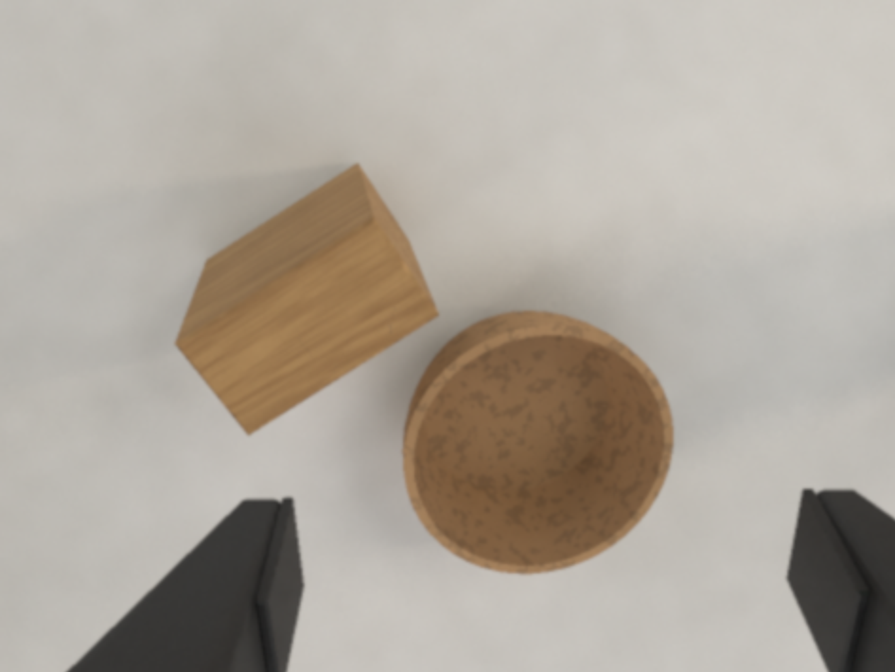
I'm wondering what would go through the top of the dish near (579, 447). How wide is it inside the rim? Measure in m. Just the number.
0.072
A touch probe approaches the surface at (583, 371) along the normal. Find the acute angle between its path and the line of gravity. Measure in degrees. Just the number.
0
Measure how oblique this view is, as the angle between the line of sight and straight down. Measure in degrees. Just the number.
22
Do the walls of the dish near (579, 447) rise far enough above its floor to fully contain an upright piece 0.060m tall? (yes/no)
no
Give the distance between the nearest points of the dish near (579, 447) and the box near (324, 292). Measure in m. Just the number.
0.025
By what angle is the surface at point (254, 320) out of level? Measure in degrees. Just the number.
0
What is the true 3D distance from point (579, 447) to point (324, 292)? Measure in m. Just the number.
0.128
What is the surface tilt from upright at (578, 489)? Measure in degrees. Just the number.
17
